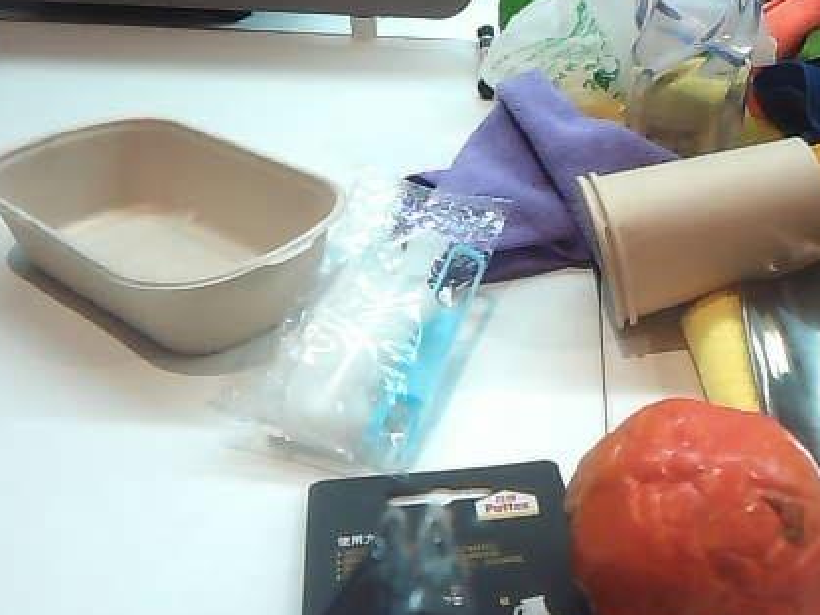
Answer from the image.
Left or right of the gripper: the beige tray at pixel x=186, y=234? Reply in plain English. It's left for the beige tray.
The paper cup, left or right of the fingertips, and how much? Roughly is fine. Reply in plain English. Just about 7 centimetres to the right.
How far ahead, along the approach direction, is the beige tray from the gripper fingers? Roughly is fine. Reply in plain English. Roughly 32 centimetres.
What is the distance between the camera and the paper cup? Roughly is fine. Reply in plain English. 37 centimetres, roughly.
How far is the purple cloth at pixel x=524, y=157 from my fingertips? Roughly is fine. Reply in plain English. approx 37 centimetres
